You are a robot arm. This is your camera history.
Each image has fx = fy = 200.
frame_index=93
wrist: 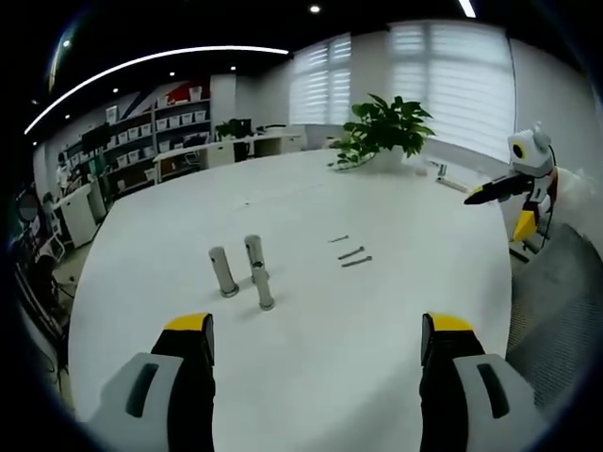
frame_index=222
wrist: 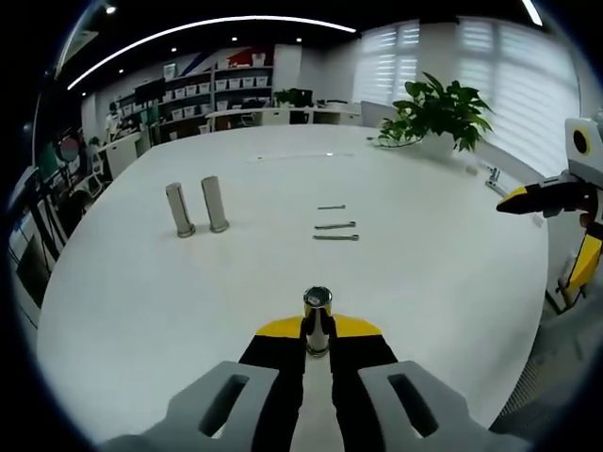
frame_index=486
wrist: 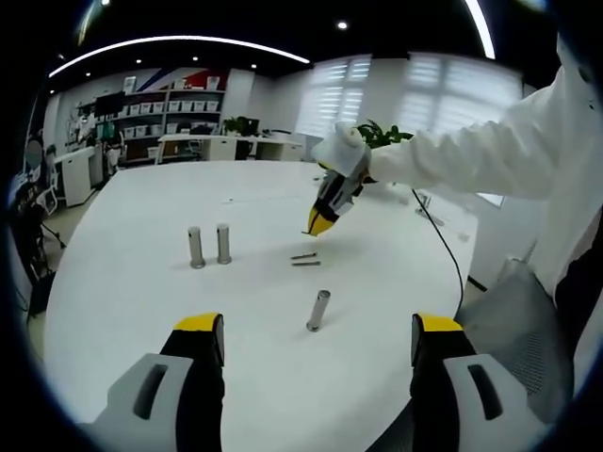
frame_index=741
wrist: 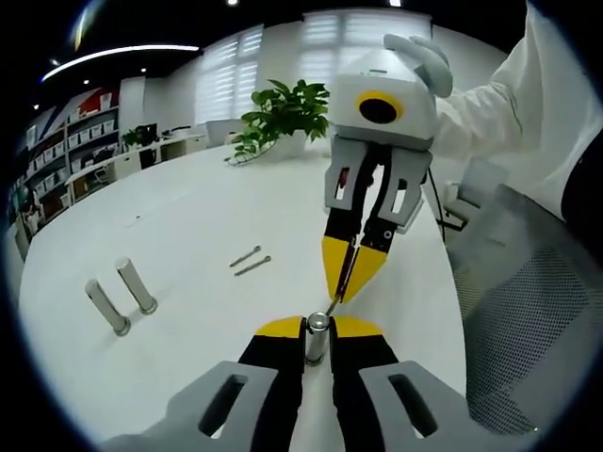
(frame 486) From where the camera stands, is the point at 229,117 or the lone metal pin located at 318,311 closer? lone metal pin located at 318,311
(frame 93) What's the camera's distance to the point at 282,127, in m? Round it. 3.4
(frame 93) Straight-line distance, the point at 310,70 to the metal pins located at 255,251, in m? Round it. 4.1
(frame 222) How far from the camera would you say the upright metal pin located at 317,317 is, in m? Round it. 0.1
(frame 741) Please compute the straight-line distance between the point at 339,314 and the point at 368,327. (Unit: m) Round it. 0.1
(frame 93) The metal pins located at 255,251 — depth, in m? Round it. 0.2
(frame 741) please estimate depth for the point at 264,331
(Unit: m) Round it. 0.1
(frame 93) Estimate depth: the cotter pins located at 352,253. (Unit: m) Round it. 0.3
